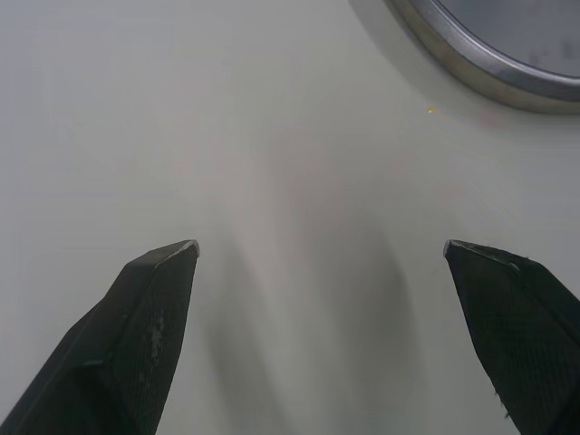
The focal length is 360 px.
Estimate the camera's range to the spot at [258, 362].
12.0 centimeters
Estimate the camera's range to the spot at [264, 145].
14.0 centimeters
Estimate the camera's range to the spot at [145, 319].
6.6 centimeters
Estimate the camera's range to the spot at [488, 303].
8.0 centimeters
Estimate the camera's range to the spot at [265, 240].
13.1 centimeters
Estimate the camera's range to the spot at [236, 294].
12.7 centimeters
